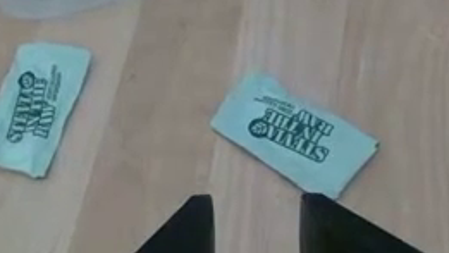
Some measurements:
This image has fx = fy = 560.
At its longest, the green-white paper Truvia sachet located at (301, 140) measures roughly 5.9 centimeters.
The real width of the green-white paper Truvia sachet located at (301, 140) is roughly 3.0 centimeters.
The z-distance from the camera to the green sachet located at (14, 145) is 23.0 centimeters.
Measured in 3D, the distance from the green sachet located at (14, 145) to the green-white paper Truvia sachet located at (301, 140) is 11.7 centimeters.
